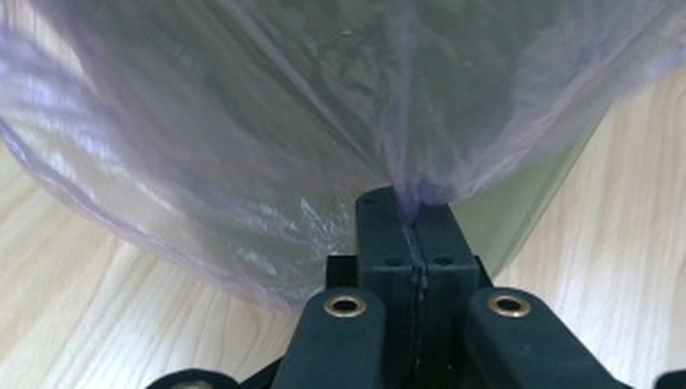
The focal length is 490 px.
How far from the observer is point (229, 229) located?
7.67 inches

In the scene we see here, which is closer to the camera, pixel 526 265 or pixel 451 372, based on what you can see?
pixel 451 372

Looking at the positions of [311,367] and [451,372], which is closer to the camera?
[311,367]

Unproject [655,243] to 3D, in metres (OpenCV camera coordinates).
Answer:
(0.137, 0.021, 0.210)

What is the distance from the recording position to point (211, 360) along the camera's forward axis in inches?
7.00

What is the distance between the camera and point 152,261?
0.208 meters

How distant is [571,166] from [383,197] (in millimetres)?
153

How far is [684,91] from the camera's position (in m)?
0.282

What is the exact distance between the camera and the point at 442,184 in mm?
138

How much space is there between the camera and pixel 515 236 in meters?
0.213

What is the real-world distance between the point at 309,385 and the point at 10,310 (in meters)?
0.188

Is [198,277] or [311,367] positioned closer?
[311,367]

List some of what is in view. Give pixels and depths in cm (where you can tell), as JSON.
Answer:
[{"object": "bag", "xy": [252, 100]}, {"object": "tabletop", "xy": [14, 292], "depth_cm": 20.0}]

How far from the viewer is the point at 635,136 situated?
25.8 centimetres

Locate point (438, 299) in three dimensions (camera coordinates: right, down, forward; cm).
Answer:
(1.7, 1.8, 8.5)

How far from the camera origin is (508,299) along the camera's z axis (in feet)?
0.252

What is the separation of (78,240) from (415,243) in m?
0.178

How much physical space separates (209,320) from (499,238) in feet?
0.409
